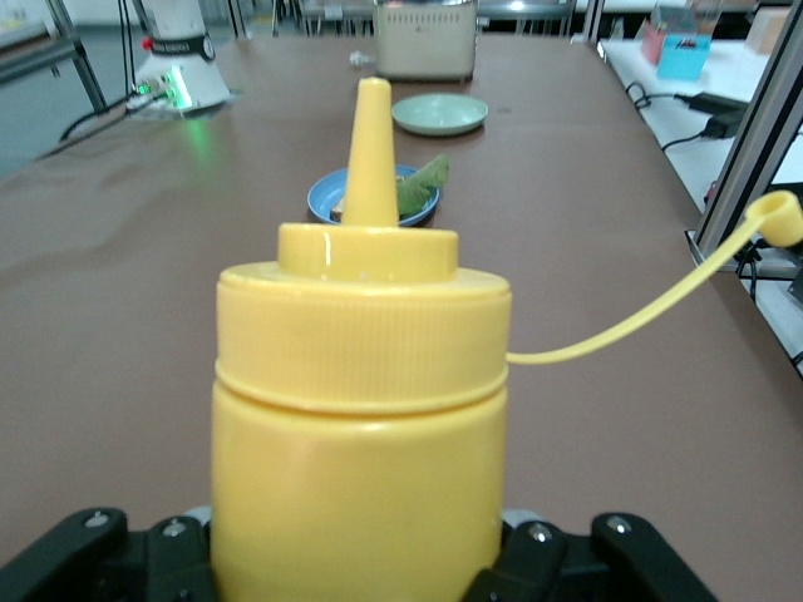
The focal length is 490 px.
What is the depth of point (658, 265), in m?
0.620
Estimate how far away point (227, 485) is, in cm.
8.6
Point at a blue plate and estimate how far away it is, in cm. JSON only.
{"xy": [324, 195], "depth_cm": 75.4}
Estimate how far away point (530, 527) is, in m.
0.111
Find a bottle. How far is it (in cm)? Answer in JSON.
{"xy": [360, 394], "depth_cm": 7.6}
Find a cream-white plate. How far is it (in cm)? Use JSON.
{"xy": [424, 113], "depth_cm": 101.4}
